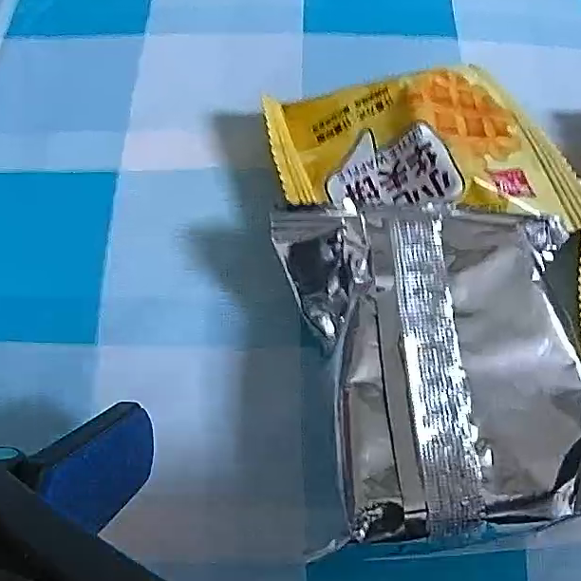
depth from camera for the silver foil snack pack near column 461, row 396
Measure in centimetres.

Estimated at 15.1 centimetres.

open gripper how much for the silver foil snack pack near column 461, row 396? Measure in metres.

Best guess: 0.056 metres.

